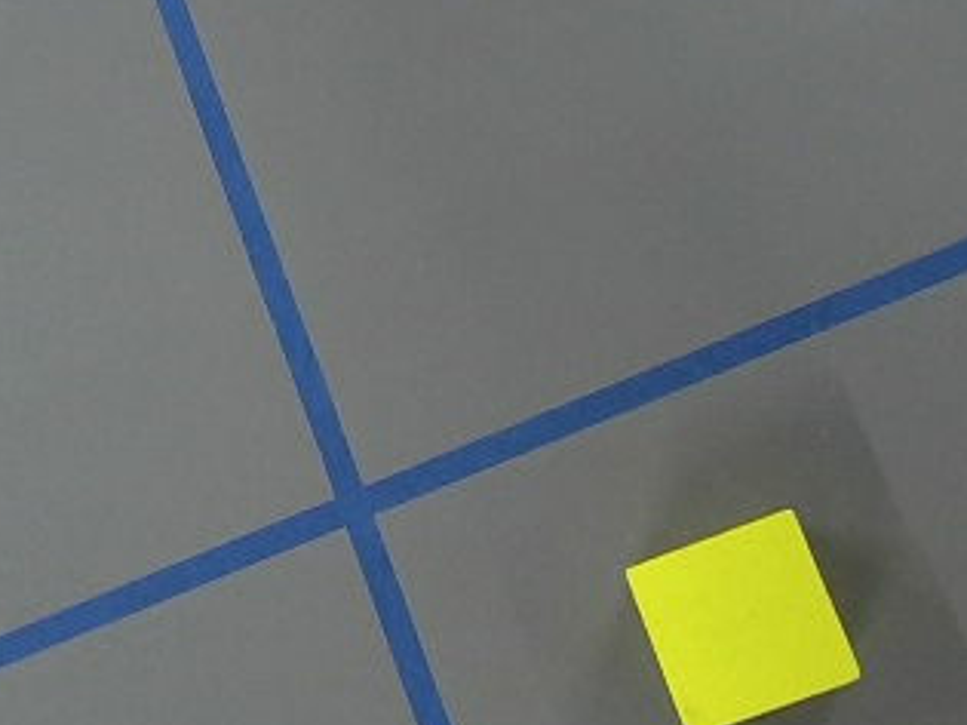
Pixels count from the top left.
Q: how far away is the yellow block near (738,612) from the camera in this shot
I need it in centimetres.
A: 39.6 cm
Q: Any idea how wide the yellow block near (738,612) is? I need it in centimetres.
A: 5.0 cm
